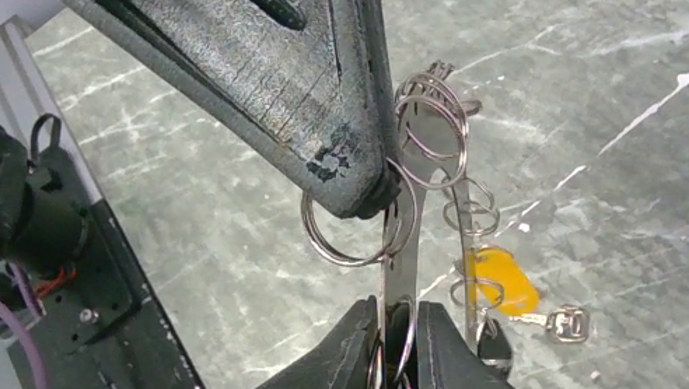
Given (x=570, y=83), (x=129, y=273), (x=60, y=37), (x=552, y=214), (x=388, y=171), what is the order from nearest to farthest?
(x=388, y=171), (x=552, y=214), (x=570, y=83), (x=129, y=273), (x=60, y=37)

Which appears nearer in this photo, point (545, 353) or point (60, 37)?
point (545, 353)

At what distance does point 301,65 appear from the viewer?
11.8 cm

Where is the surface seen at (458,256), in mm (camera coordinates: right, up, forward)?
(82, -44, 424)

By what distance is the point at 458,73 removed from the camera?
490 millimetres

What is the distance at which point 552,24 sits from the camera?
477mm

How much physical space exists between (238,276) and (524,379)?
231 mm

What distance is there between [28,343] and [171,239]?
5.22 inches

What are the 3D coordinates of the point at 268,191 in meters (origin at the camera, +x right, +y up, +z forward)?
(-0.060, 0.002, 0.507)

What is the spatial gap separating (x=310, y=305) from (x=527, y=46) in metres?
0.264

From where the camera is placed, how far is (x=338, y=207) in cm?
11.5

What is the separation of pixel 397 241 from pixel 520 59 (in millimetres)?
378

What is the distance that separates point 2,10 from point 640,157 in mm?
661

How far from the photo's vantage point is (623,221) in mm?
394

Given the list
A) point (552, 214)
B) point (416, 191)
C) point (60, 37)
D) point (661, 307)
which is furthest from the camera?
point (60, 37)

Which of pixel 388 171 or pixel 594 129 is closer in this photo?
pixel 388 171

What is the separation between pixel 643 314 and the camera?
0.364 metres

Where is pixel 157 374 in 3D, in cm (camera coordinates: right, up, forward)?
(-13.9, -13.6, 47.0)

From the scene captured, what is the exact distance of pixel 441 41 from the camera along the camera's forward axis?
0.508 meters

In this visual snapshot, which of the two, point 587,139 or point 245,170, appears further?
point 245,170

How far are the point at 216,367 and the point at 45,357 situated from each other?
0.153 meters

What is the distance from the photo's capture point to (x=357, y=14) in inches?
4.53

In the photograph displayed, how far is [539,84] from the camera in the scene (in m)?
0.460
